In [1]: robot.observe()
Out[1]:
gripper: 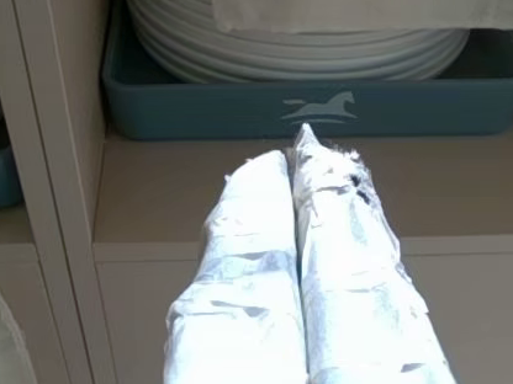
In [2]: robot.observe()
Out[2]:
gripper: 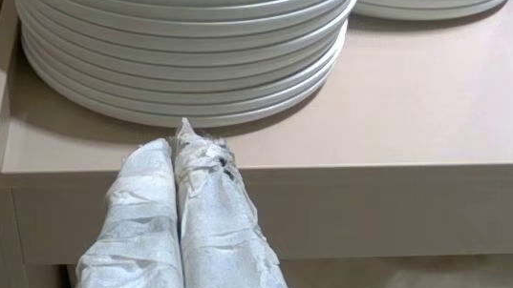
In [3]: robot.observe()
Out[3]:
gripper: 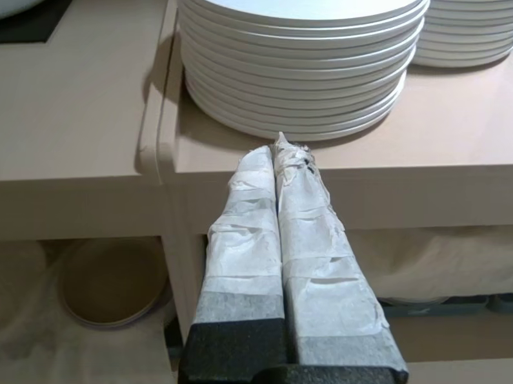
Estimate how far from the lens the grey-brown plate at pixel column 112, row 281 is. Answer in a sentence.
Judging by eye, the grey-brown plate at pixel column 112, row 281 is 75.2 cm from the camera.
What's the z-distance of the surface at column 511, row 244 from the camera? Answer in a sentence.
The range from the camera to the surface at column 511, row 244 is 66.8 cm.
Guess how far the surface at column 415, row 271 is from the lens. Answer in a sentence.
The camera is separated from the surface at column 415, row 271 by 68.0 cm.
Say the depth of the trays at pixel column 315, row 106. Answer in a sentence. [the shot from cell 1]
Looking through the camera, the trays at pixel column 315, row 106 are about 47.5 cm away.
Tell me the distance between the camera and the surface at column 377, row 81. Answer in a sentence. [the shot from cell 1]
The surface at column 377, row 81 has a depth from the camera of 46.9 cm.
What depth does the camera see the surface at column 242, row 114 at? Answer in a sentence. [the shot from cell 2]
The camera sees the surface at column 242, row 114 at a depth of 39.7 cm.
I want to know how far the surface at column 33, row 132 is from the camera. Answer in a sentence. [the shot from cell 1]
The range from the camera to the surface at column 33, row 132 is 37.6 cm.
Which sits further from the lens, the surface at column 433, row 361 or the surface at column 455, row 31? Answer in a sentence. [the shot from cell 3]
Between the surface at column 455, row 31 and the surface at column 433, row 361, the object deeper in the scene is the surface at column 433, row 361.
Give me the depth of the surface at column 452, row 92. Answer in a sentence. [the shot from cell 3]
The depth at the surface at column 452, row 92 is 46.9 cm.
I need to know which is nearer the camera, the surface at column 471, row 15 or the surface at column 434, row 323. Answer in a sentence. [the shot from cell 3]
When the surface at column 471, row 15 and the surface at column 434, row 323 are compared by distance to the camera, the closer is the surface at column 471, row 15.
